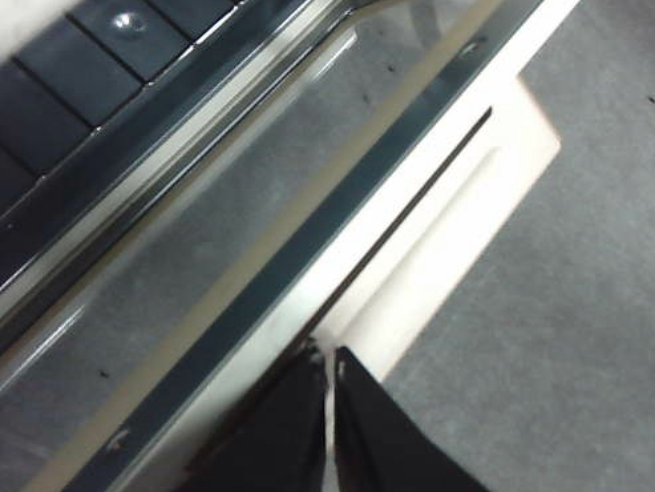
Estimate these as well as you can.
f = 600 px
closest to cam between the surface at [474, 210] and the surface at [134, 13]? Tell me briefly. I'd say the surface at [474, 210].
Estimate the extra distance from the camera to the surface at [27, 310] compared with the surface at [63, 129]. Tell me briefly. 59 mm farther.
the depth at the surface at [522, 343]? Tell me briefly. Somewhere near 318 mm.
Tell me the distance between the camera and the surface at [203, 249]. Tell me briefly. Somewhere near 294 mm.
